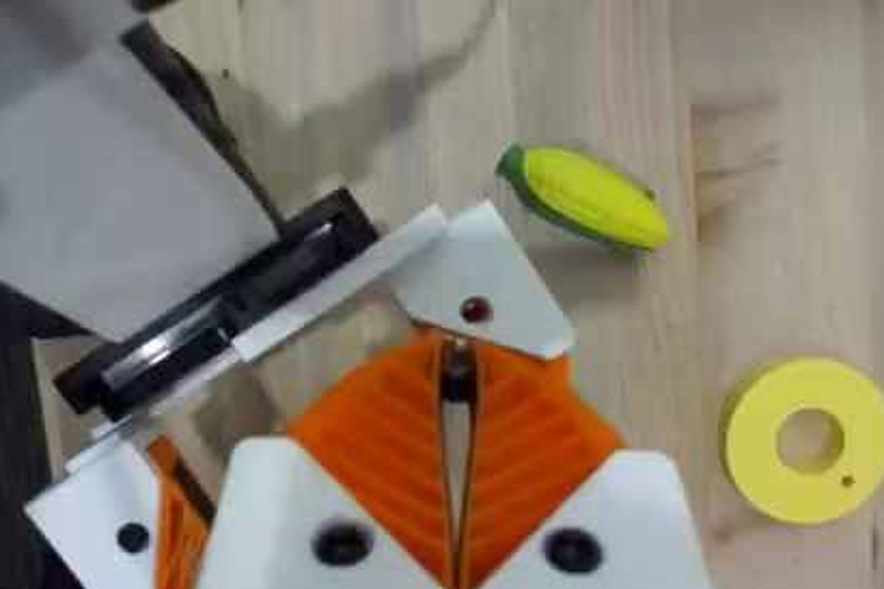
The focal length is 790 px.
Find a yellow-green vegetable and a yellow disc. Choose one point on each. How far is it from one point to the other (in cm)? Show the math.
Yellow-green vegetable: pixel (576, 193), depth ≈ 38.4 cm
Yellow disc: pixel (805, 492), depth ≈ 41.7 cm
Difference in the image plane ≈ 19.9 cm
Depth difference = 41.7 - 38.4 = 3.3 cm
Total distance = √(difference in the image plane² + depth difference²) = √(19.9² + 3.3²) = 20.2 cm
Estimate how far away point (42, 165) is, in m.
0.161
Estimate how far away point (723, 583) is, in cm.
43.8
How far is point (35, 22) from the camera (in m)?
0.133
